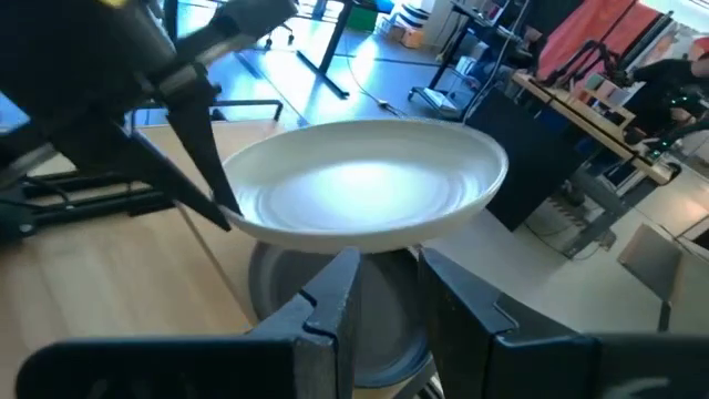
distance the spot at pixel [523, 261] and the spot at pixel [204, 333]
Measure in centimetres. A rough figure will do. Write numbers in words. Two hundred forty-four centimetres.
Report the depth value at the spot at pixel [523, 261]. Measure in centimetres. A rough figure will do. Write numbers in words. Two hundred forty-eight centimetres.
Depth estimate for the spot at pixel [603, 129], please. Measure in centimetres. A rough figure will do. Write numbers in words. Two hundred thirty-seven centimetres.
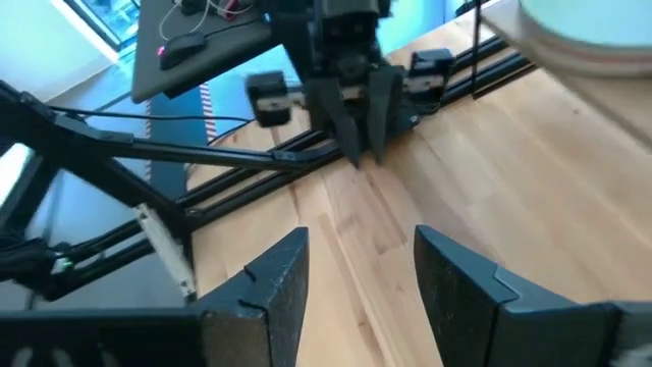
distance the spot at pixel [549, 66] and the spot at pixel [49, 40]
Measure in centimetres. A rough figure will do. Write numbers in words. Four hundred two centimetres.
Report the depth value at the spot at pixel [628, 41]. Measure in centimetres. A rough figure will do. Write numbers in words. Twenty-seven centimetres.
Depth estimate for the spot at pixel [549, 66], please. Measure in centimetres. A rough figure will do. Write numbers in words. Thirty-four centimetres.
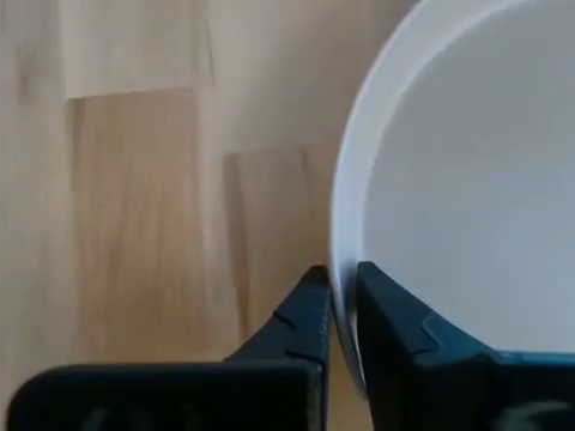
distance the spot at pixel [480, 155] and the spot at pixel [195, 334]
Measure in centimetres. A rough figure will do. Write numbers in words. Ten centimetres.
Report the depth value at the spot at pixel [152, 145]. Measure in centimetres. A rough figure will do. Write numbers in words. Eleven centimetres.
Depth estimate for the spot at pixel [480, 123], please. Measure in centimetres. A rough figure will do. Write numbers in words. Eleven centimetres.
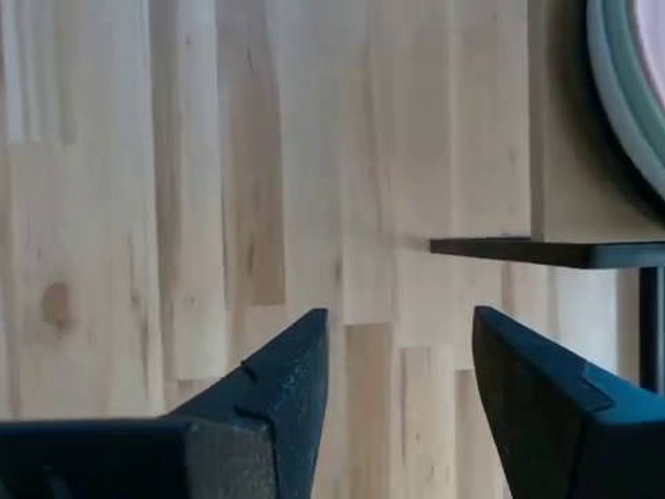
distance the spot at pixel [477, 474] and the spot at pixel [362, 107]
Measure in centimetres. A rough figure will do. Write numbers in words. Thirty-two centimetres.
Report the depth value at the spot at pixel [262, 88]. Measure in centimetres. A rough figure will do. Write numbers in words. Thirty-three centimetres.
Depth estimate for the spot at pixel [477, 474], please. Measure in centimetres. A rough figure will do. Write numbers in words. Thirty-seven centimetres.
